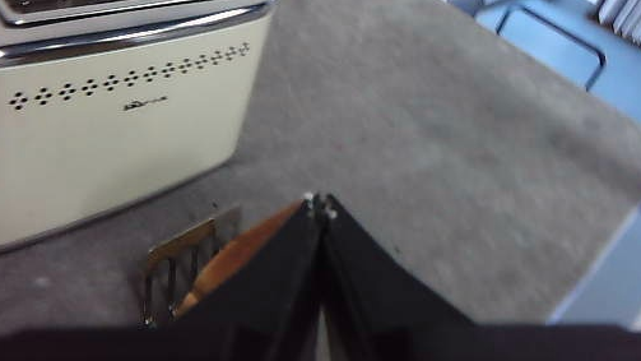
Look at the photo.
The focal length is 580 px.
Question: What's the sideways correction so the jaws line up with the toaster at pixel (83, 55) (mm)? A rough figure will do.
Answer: That's 137mm to the left.

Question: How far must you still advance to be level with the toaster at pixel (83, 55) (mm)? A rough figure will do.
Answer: 209mm ahead.

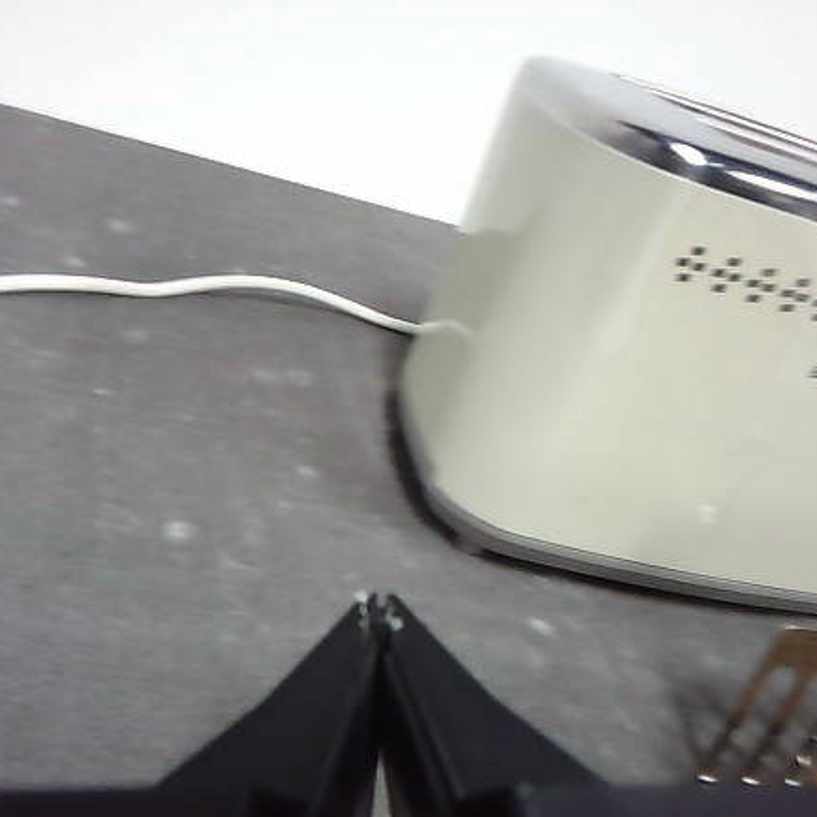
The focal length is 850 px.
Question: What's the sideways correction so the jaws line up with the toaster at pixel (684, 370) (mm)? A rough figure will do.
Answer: That's 109mm to the right.

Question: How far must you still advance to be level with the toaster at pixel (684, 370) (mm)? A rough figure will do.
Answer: 180mm ahead.

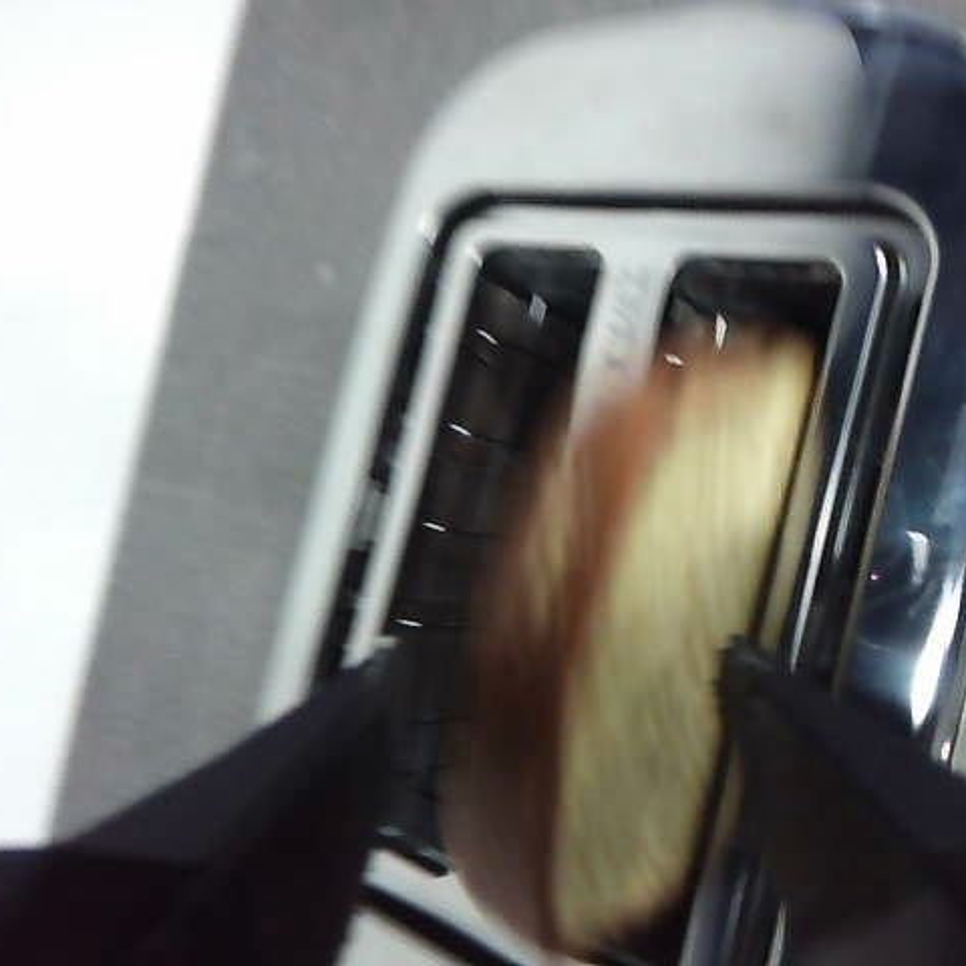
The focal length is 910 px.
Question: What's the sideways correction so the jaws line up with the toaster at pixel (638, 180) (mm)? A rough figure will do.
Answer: That's 17mm to the right.

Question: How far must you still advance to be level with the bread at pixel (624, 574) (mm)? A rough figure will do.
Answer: 43mm ahead.

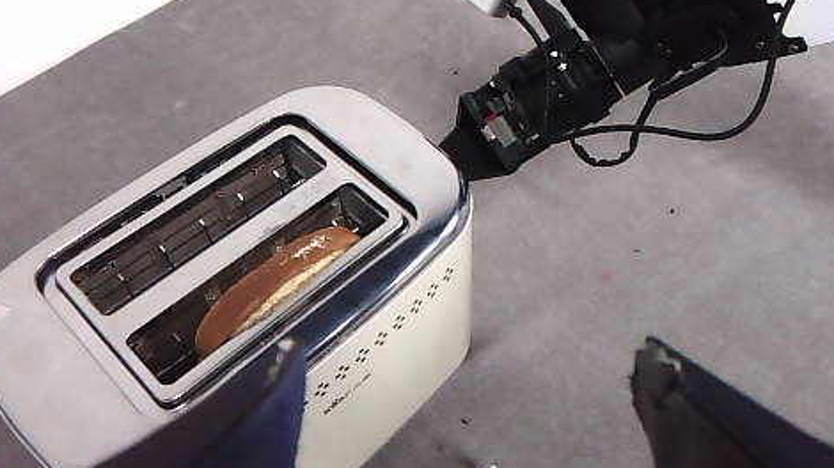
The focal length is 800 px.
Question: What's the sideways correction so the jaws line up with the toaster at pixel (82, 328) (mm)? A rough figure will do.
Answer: That's 189mm to the left.

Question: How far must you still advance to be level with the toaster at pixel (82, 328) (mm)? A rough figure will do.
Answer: 231mm ahead.

